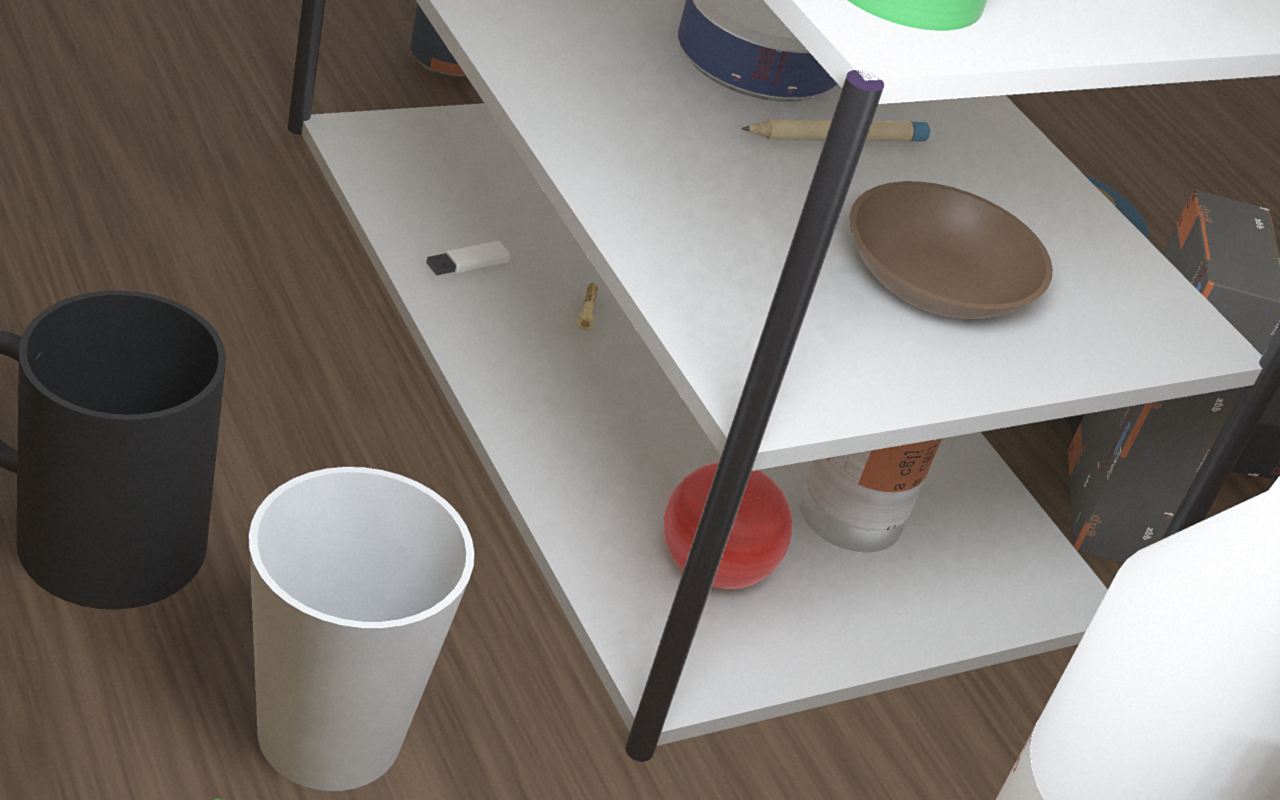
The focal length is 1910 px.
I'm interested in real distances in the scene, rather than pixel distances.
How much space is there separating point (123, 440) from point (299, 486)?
0.252 feet

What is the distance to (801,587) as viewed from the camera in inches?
36.19

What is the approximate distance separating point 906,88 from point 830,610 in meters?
0.35

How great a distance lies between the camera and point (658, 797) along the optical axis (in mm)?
816

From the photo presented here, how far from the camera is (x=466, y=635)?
862mm

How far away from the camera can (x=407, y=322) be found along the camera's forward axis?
101.9 centimetres

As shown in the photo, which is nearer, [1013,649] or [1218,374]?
[1218,374]

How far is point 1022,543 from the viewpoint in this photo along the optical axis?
3.214ft

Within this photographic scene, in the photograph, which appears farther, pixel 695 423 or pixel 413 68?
pixel 413 68

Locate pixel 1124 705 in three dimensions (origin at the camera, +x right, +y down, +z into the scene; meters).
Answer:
(0.155, 0.098, 0.609)

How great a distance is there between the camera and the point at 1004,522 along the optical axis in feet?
3.25

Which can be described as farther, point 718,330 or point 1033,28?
point 718,330

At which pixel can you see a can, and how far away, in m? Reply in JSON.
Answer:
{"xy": [750, 51], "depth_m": 0.910}

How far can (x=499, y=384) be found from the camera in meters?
0.98

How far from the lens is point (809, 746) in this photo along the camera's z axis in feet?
2.81

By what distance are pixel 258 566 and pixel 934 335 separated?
299 millimetres

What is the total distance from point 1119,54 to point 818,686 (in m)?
0.33

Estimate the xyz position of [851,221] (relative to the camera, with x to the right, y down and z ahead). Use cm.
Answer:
(9.1, -7.7, 82.2)

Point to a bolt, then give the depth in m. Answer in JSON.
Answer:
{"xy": [588, 308], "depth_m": 1.038}
